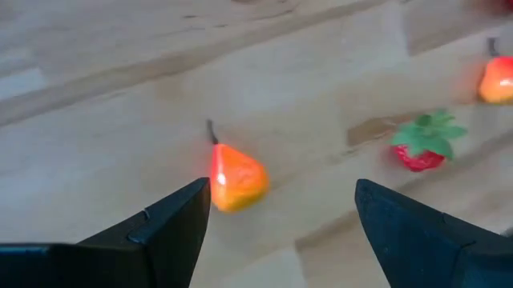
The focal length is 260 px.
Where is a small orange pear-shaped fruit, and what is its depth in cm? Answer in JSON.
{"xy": [239, 180], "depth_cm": 12.9}
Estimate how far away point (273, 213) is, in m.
0.168
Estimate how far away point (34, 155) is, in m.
0.124
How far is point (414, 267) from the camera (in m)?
0.070
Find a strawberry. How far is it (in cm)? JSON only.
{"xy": [421, 144], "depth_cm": 16.3}
